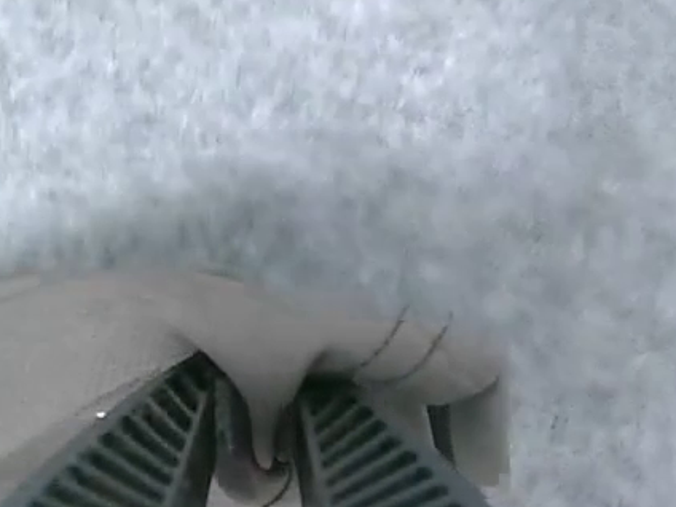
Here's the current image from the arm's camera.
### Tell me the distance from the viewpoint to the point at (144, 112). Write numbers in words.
Twenty-one centimetres.

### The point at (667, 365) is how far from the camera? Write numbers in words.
Twenty-three centimetres.

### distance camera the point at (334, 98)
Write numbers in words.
Twenty-one centimetres.

